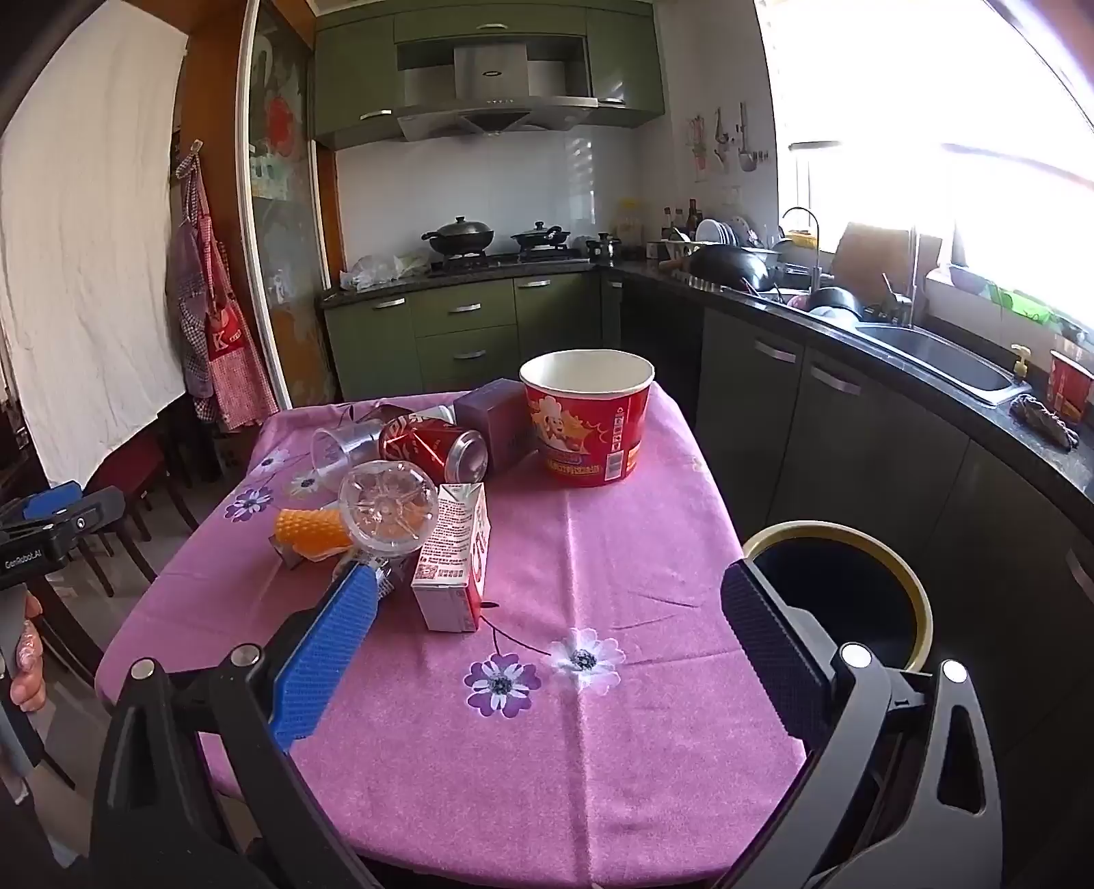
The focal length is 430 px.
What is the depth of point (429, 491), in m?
0.248
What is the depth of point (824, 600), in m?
0.397
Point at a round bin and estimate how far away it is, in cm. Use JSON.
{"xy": [860, 591], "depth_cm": 35.6}
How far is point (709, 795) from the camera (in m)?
0.157
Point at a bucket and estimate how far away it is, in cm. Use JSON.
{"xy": [586, 396], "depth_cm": 36.5}
